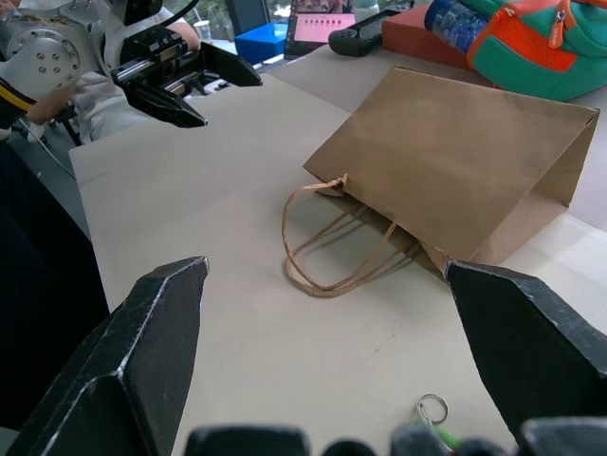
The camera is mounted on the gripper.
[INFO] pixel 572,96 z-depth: 42.4cm
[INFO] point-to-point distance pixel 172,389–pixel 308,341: 21.8cm
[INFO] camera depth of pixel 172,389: 7.4cm
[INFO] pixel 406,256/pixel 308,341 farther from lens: pixel 406,256
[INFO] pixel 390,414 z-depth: 23.3cm
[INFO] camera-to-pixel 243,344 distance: 29.0cm
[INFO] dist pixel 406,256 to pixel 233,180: 23.9cm
